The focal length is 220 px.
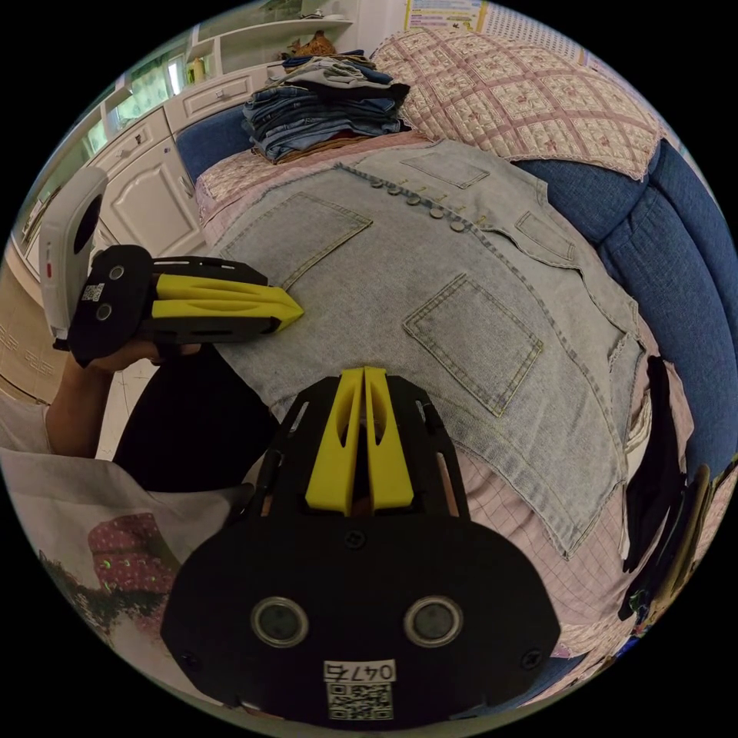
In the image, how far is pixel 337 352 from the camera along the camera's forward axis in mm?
238

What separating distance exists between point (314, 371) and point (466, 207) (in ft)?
1.444

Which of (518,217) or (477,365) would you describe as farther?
(518,217)

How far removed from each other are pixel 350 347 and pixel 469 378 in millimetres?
136

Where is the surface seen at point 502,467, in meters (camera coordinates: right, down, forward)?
(0.134, 0.094, 0.188)

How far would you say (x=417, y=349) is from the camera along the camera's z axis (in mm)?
237

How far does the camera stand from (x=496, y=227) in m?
0.309

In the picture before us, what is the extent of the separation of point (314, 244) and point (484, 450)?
35.1cm

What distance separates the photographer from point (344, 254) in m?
0.281

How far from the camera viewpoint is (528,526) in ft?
0.595

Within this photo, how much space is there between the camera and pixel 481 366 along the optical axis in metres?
0.230

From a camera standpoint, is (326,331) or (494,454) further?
(326,331)

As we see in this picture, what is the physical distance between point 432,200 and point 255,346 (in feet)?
1.391

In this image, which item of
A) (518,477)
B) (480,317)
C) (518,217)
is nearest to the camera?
(518,477)

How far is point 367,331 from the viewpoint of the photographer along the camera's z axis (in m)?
0.245

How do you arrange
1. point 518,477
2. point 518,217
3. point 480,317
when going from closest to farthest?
1. point 518,477
2. point 480,317
3. point 518,217

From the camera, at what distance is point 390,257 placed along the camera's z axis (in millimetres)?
279

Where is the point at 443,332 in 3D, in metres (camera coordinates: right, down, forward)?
(0.085, -0.050, 0.244)

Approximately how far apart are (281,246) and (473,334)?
31.0cm

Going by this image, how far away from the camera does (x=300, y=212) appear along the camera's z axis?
319 millimetres

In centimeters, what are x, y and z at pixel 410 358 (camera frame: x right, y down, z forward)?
(4.3, -1.8, 23.4)

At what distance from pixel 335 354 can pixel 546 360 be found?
0.912ft
